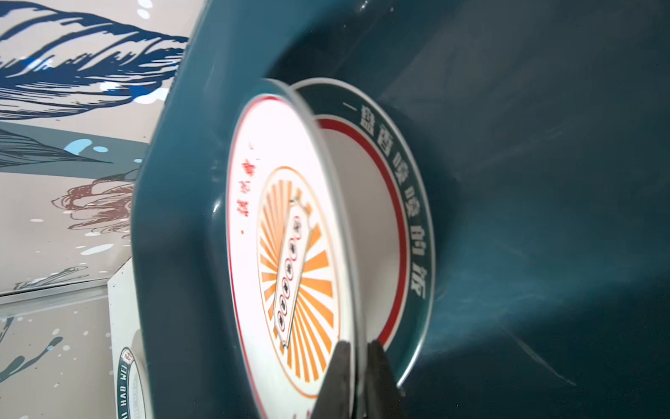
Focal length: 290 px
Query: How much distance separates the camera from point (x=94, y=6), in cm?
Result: Point (x=94, y=6) sits about 15.6cm away.
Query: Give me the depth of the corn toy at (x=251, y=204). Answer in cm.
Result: The camera can't see the corn toy from here.
